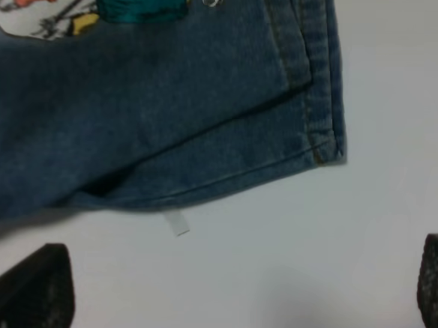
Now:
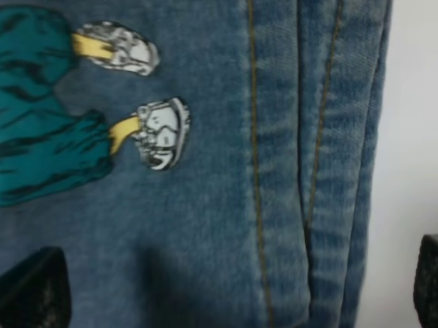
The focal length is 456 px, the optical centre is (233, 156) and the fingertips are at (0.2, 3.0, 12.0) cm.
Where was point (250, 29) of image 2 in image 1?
out of view
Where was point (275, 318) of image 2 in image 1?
[291, 74]
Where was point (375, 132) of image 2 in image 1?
out of view
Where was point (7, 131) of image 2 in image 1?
out of view
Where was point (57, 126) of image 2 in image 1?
out of view
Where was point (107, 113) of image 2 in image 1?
out of view
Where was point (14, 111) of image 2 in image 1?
out of view
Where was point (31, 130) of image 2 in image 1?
out of view
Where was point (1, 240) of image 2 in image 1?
[137, 47]
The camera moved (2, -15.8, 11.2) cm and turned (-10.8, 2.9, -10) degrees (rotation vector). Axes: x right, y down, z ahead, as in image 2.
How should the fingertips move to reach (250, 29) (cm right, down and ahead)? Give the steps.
Same point in image 1: out of view, so can't triangulate
Depth: about 15.7 cm
Right of the camera = (x - centre x) * depth / focal length = (250 - 233) * 15.7 / 456 = 0.6 cm
Down from the camera = (y - centre y) * depth / focal length = (29 - 156) * 15.7 / 456 = -4.4 cm
From the fingertips = (right, down, depth) - fingertips = (0.6, -4.4, 15.7) - (0.2, 3.0, 12.0) = (0.4, -7.4, 3.7) cm
Between the fingers? no
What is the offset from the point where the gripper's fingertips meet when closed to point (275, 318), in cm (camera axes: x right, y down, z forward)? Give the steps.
Same point in image 1: (291, 74)
Lens distortion: small
Without the rotation = (291, 74) rotated by (10.8, -2.9, 10) degrees = (292, -8)
Shift in y = -8 - 318 = -326 px
Pixels from centre = -8 - 156 = -164 px
Depth = (focal length * move down - pixels from centre * move ahead) / shift = (456 * (-15.8) - (-164) * 11.2) / (-326) = (-7204.8 - (-1836.8)) / (-326) = -5368 / (-326) = 16.5 cm
Right of the camera = (x - centre x) * depth / focal length = (275 - 233) * 16.5 / 456 = 1.5 cm
Down from the camera = (y - centre y) * depth / focal length = (318 - 156) * 16.5 / 456 = 5.9 cm
From the fingertips = (right, down, depth) - fingertips = (1.5, 5.9, 16.5) - (0.2, 3.0, 12.0) = (1.3, 2.9, 4.5) cm
Between the fingers? no
